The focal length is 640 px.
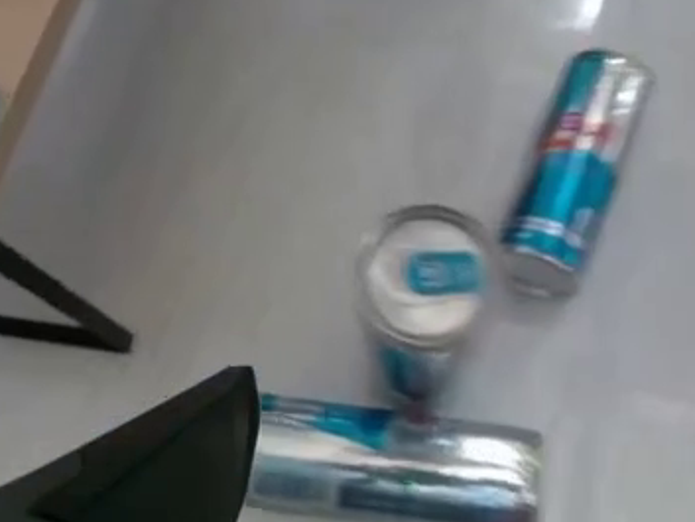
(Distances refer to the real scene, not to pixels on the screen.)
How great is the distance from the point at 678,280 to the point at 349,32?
0.259 m

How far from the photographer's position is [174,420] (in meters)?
0.083

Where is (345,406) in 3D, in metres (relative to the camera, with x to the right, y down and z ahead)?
(0.000, 0.067, 0.291)

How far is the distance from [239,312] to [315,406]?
89 millimetres

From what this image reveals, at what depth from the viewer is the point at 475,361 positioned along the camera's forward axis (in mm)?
335

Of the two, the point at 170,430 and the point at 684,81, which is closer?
the point at 170,430

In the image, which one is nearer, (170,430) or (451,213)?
(170,430)

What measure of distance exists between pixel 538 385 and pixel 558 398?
1.2cm

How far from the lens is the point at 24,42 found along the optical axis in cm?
24.5

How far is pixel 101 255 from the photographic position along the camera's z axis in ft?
1.237

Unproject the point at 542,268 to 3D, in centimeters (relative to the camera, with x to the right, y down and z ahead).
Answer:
(9.7, 0.4, 30.9)

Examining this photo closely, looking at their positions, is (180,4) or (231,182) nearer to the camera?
(231,182)

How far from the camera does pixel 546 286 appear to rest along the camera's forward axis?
321mm

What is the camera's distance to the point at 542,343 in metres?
0.335

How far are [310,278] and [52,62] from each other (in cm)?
16.3

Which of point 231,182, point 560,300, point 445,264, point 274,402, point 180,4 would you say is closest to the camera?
point 445,264

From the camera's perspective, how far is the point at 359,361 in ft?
1.116

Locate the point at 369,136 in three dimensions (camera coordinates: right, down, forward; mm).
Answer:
(15, -75, 395)

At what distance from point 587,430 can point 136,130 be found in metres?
0.316

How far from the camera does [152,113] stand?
0.413 m

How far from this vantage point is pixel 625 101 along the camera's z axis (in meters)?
0.333

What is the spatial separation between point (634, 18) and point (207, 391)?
42.7 cm

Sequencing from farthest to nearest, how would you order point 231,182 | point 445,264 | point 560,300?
point 231,182
point 560,300
point 445,264
